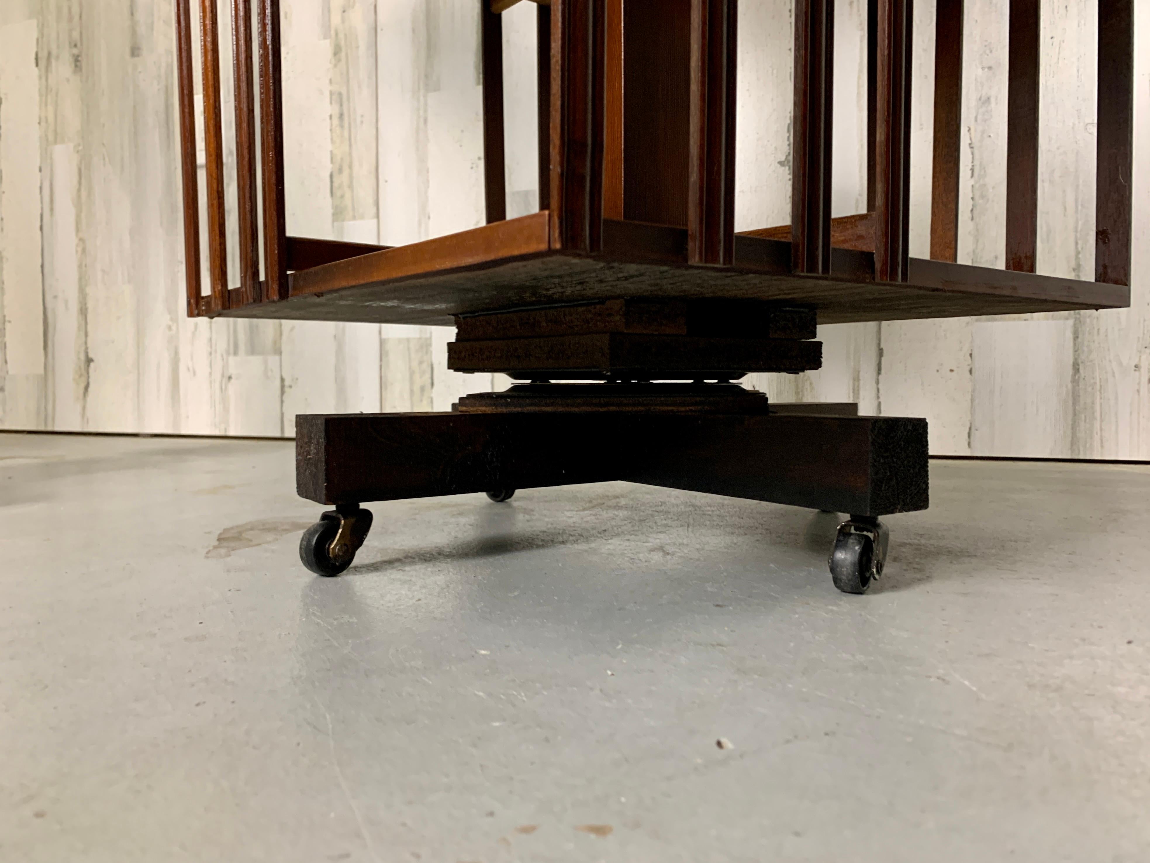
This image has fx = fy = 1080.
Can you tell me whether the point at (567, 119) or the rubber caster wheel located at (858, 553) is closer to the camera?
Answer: the point at (567, 119)
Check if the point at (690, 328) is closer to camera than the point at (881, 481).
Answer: no
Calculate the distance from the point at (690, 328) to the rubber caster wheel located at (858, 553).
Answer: approx. 18.3 centimeters
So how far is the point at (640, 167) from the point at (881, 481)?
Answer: approx. 21.8 centimeters
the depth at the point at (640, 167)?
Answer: approx. 60.5 centimeters
